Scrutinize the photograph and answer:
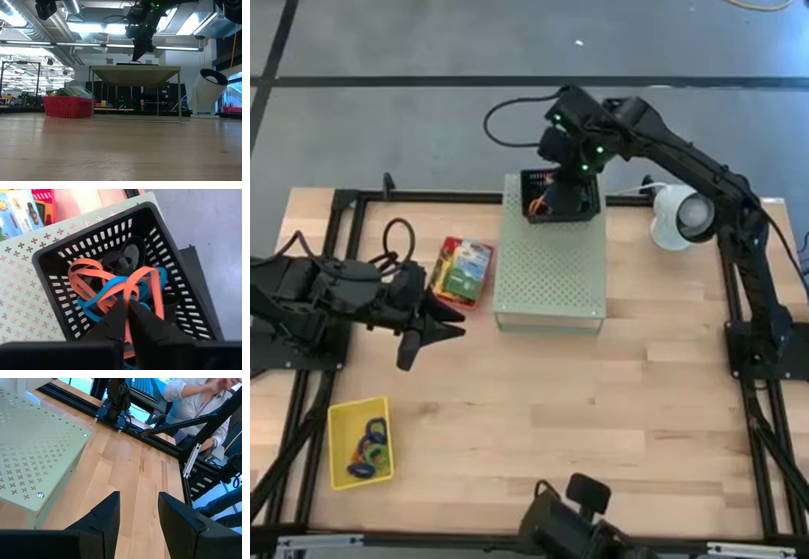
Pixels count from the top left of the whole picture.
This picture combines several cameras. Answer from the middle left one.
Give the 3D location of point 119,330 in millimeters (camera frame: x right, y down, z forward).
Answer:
(-1, 20, 66)

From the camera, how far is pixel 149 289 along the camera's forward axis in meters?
0.147

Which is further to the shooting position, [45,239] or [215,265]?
[215,265]

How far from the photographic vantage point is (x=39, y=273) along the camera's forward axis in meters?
0.129

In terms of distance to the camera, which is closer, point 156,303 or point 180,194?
point 156,303

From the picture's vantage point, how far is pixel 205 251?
4.111 feet

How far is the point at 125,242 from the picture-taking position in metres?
0.161

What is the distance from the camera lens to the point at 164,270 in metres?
0.156

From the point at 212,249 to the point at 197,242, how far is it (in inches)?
4.45

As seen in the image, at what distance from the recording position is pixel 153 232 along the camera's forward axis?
0.155 m

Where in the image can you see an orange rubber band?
(125, 297)

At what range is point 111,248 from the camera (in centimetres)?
17.4

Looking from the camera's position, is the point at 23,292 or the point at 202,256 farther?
the point at 202,256

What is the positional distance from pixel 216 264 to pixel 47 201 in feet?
4.138

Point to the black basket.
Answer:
(59, 271)

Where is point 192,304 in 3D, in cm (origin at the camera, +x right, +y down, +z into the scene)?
(6.2, 2.1, 14.8)

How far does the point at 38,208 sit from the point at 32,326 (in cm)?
20.3

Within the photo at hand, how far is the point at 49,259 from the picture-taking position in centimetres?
14.1

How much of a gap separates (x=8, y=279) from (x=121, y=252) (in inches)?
5.25
